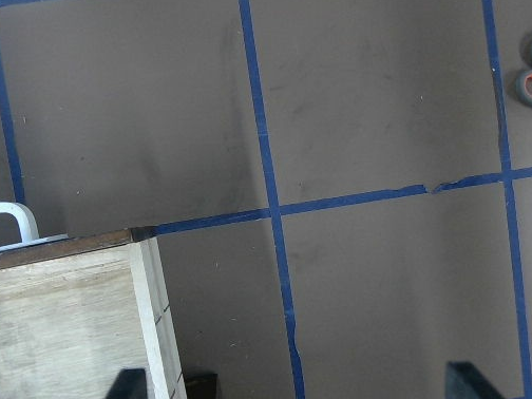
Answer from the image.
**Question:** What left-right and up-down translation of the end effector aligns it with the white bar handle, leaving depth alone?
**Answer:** Left 17.2 cm, then up 2.4 cm

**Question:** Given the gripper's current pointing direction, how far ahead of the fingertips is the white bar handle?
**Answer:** 17.9 cm

